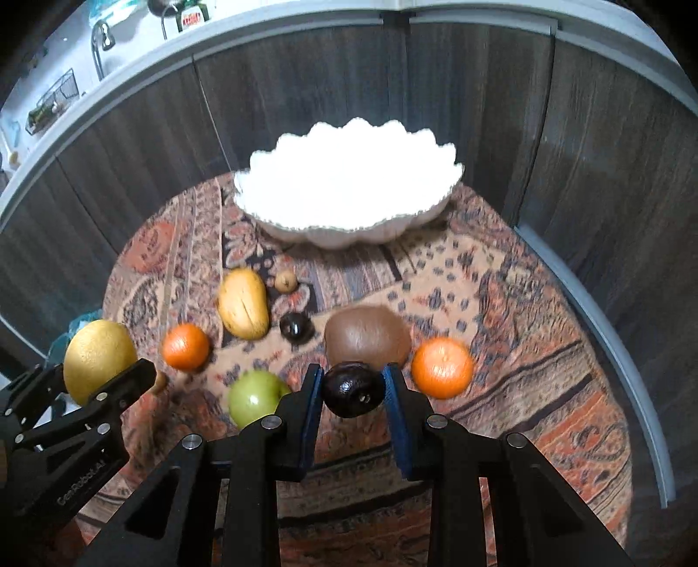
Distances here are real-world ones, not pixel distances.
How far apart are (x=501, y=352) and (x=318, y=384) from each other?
15.9cm

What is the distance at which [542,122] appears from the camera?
233mm

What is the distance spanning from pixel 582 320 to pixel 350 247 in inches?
14.12

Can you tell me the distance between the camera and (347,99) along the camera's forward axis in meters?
0.481

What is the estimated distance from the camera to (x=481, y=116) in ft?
1.088

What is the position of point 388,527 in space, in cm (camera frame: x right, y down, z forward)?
(2.5, 15.8, 13.7)

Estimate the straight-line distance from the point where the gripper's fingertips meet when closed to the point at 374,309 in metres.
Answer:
0.073

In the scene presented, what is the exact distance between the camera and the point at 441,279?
0.838 feet

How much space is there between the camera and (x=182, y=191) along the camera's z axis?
50.3 cm

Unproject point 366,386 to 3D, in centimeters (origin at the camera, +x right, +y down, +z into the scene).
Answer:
(0.6, 3.5, 10.4)

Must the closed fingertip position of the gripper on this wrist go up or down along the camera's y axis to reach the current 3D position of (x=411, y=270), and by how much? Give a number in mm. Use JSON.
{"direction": "up", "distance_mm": 66}

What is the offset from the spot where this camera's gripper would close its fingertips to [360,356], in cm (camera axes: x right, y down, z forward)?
(0.4, 0.2, 5.2)

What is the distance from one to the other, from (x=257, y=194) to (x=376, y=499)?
0.352 meters

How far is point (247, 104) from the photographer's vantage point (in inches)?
16.41

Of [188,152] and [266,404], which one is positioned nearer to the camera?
[266,404]

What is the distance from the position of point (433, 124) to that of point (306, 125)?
27.9 centimetres

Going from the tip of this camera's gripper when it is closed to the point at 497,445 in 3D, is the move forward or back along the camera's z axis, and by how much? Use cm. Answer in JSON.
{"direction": "back", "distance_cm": 6.5}

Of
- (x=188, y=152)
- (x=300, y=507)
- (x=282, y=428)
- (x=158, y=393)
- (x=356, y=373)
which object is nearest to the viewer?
(x=282, y=428)

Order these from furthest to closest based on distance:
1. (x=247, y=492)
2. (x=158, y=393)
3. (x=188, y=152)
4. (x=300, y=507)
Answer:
(x=188, y=152), (x=158, y=393), (x=300, y=507), (x=247, y=492)

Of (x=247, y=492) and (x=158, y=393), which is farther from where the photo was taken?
(x=158, y=393)

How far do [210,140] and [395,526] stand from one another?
0.677m

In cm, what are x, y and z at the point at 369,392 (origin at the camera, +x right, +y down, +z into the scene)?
(0.7, 3.7, 10.4)

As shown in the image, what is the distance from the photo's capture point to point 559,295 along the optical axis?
0.227 m

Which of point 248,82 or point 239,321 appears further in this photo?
point 248,82

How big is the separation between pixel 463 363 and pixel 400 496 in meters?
0.105

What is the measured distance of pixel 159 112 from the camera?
338 millimetres

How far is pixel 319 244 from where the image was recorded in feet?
0.831
